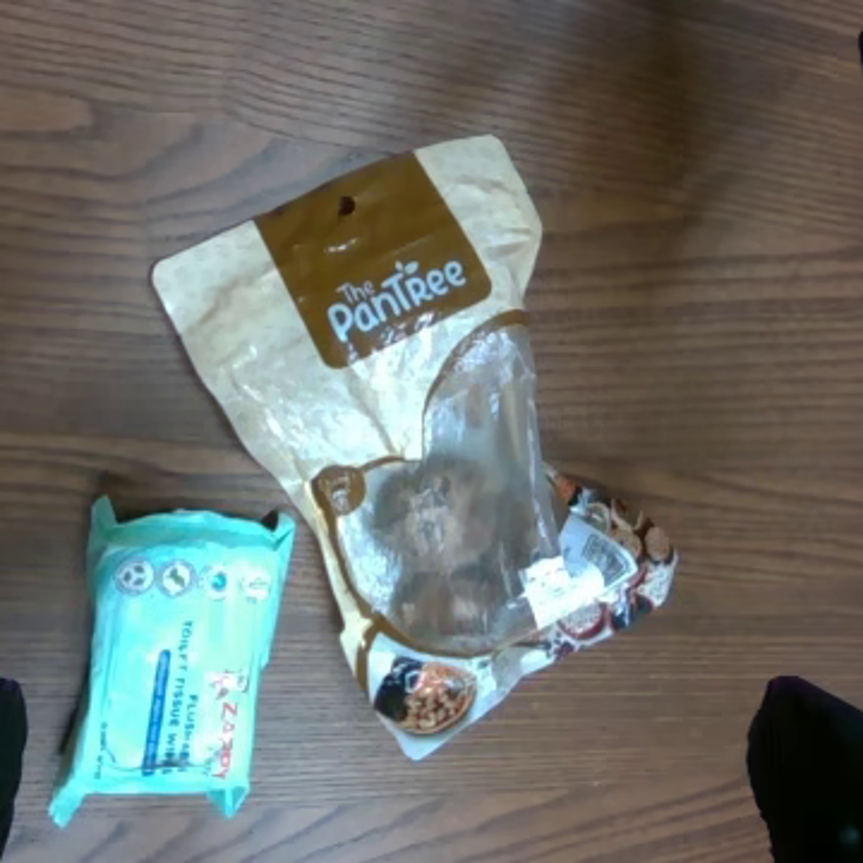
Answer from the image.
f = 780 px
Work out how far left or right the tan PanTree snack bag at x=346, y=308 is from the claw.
12 mm to the left.
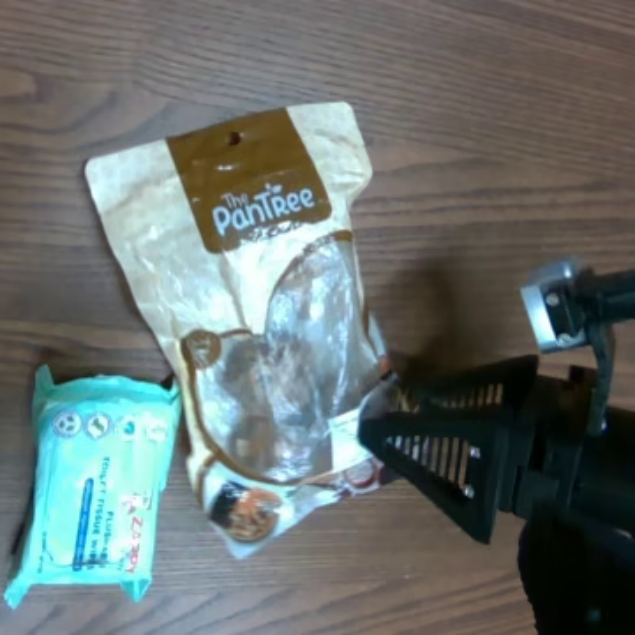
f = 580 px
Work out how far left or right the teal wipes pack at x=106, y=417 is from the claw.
72 mm to the left.
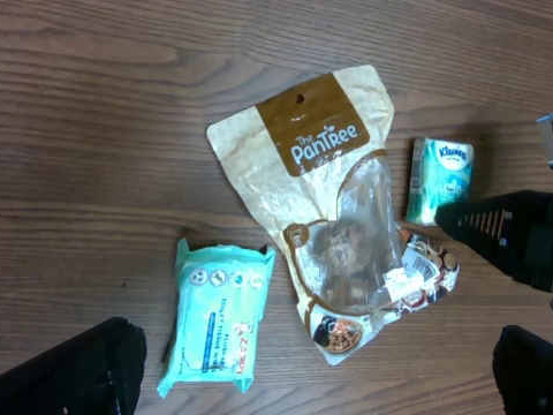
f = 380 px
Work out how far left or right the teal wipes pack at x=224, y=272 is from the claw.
72 mm to the left.
